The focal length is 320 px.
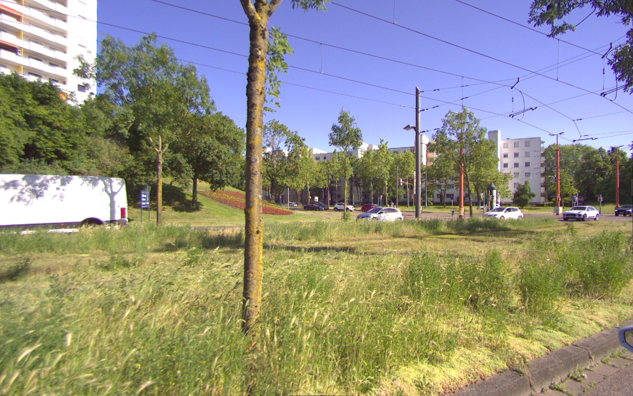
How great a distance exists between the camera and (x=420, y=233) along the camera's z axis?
12722mm

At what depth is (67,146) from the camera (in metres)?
25.4

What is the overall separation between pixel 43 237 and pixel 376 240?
914 cm

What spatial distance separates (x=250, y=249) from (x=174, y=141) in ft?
68.5

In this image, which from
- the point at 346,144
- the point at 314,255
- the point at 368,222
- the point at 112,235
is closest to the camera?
the point at 314,255

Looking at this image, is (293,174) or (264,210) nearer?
(264,210)

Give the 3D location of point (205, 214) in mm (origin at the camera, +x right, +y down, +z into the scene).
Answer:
(-9248, 1106, 26451)

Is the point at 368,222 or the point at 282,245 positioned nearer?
the point at 282,245

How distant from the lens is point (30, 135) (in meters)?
24.1

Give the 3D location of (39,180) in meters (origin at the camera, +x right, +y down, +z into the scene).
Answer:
(-10.94, -0.76, 12.71)

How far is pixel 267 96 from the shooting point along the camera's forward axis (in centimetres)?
265

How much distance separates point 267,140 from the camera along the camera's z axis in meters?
47.2

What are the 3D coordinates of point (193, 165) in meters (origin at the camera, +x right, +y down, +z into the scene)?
(-10.30, -2.76, 26.61)

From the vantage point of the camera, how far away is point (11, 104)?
871 inches

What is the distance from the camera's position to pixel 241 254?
7.53 metres

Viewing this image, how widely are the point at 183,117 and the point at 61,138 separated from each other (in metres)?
18.3

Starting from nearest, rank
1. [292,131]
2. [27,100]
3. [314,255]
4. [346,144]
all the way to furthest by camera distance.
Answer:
[314,255], [346,144], [27,100], [292,131]

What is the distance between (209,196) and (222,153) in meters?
7.90

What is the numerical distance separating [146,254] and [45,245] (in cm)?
351

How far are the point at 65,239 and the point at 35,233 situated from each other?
2.18 feet

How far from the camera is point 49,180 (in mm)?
12866

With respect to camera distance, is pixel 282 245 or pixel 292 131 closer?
pixel 282 245

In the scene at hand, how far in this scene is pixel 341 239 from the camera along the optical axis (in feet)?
34.6
